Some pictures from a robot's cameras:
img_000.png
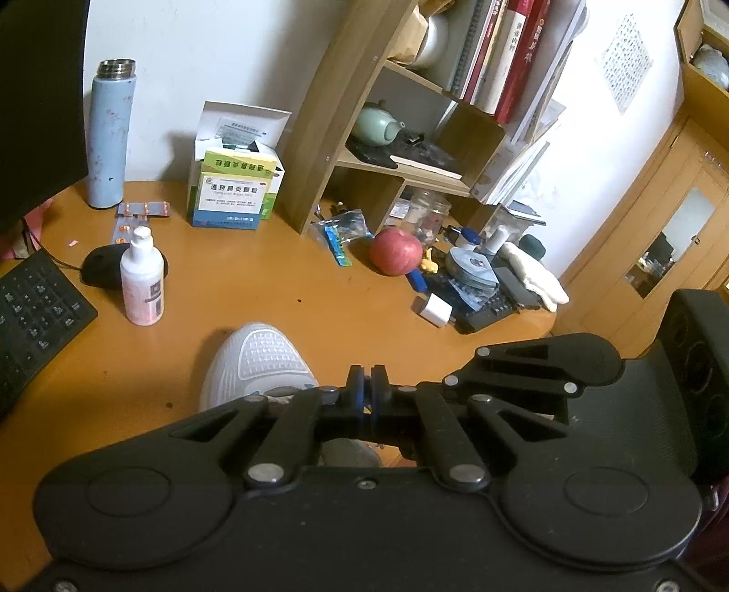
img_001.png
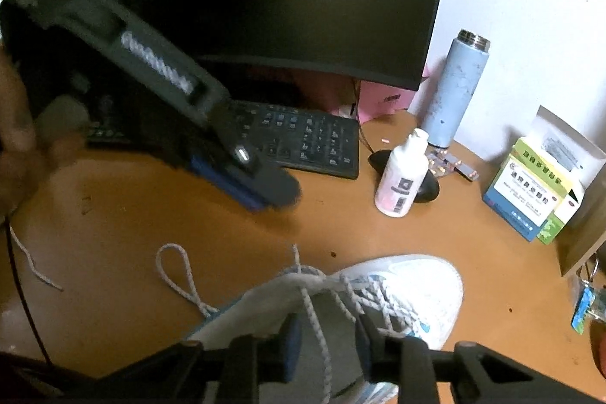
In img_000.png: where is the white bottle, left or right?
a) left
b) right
a
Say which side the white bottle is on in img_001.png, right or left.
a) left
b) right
b
